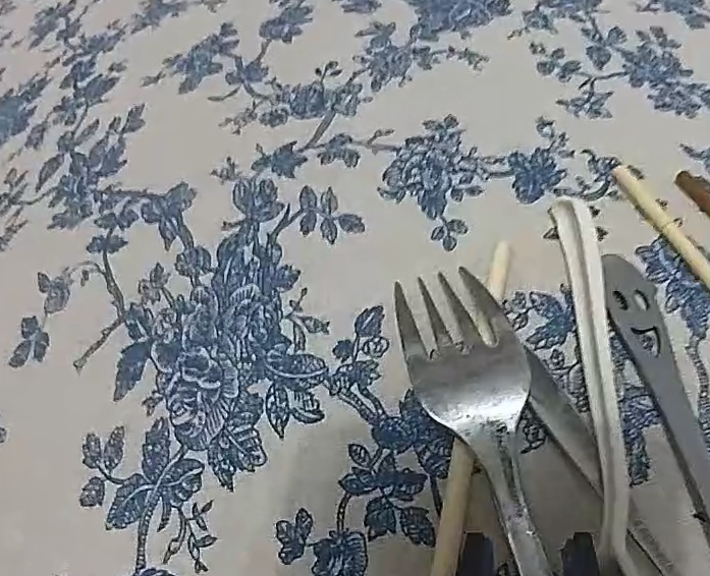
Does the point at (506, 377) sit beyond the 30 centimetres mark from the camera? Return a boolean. false
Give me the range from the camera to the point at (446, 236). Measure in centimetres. 18.5 centimetres
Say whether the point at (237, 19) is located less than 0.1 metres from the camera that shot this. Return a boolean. false
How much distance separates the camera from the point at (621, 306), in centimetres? 16.2 centimetres
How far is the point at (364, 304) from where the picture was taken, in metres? 0.174 metres
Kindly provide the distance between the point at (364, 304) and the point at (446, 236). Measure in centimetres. 3.3 centimetres
